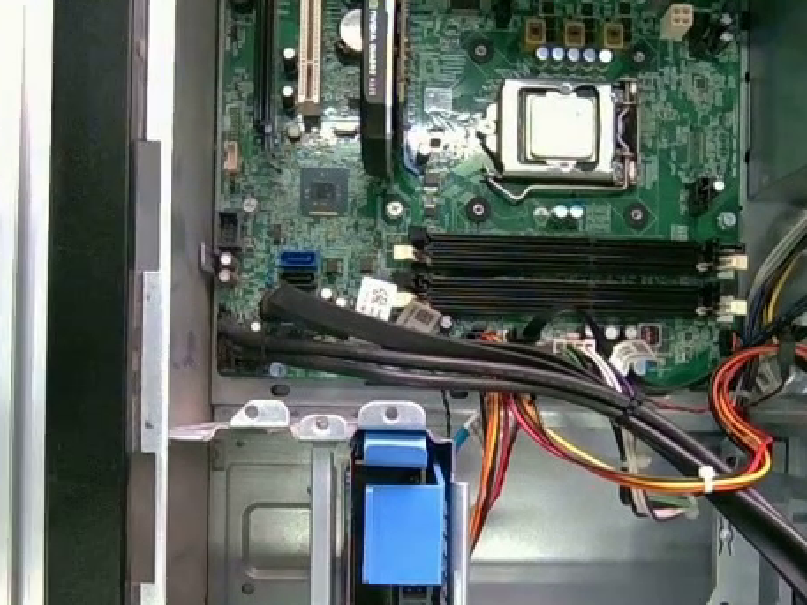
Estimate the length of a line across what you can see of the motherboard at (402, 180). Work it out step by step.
True span ≈ 24.3 cm
Edge pixels: (219, 180), (739, 180)
Apparent span = 739 - 219 = 520 px
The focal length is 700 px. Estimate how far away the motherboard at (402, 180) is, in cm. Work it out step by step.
Distance = focal length · true span / apparent span = 700 · 24.3 / 520 = 32.7 cm
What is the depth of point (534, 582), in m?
0.340
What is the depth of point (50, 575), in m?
0.162
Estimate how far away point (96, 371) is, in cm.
16.1
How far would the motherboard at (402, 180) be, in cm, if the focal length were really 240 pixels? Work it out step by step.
Distance = focal length · true span / apparent span = 240 · 24.3 / 520 = 11.2 cm
